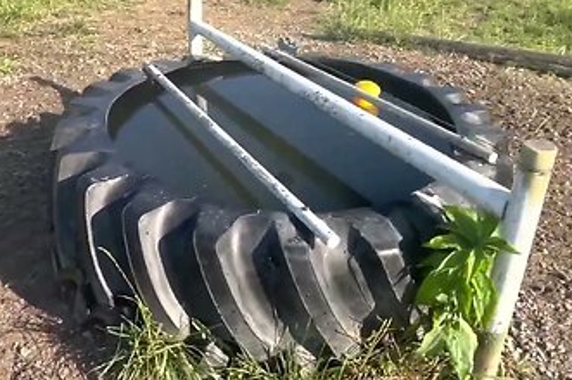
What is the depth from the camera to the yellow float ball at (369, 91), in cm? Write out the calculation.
Opposite edges: (371, 80), (371, 114)
Real size across the view ≈ 15.4 cm
Apparent size = 114 - 80 = 34 px
Focal length ≈ 670 px
Distance = focal length × real size / apparent size = 670 × 15.4 / 34 = 303.5 cm
